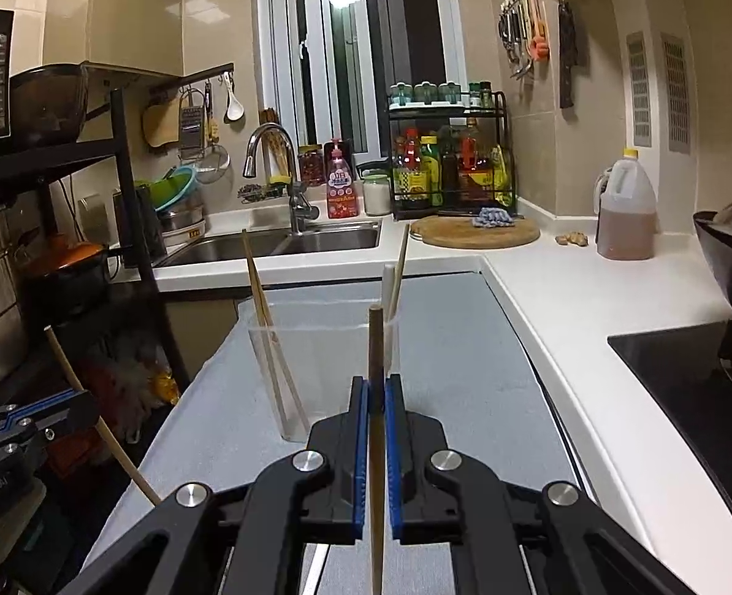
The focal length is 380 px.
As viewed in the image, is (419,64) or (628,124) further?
(419,64)

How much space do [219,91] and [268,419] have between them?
1.283 meters

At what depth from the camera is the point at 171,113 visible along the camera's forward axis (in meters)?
1.225

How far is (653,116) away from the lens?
61.3 cm

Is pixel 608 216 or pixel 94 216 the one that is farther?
pixel 94 216

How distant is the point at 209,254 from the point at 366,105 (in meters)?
0.789

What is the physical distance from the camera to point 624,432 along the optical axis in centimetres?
27.9

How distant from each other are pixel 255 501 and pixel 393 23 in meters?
1.539

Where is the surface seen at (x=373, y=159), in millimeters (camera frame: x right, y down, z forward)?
(25, -528, 1372)

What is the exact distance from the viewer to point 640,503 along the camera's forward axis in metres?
0.204

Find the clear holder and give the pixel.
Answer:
(313, 337)

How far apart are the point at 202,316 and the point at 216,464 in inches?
24.22

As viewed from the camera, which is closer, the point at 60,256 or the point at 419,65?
the point at 60,256

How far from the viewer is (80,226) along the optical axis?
93.5 cm

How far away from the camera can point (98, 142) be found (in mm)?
620

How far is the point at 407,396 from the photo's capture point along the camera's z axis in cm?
47.0

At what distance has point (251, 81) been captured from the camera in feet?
3.925

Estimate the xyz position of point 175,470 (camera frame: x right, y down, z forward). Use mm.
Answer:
(-222, 200, 363)
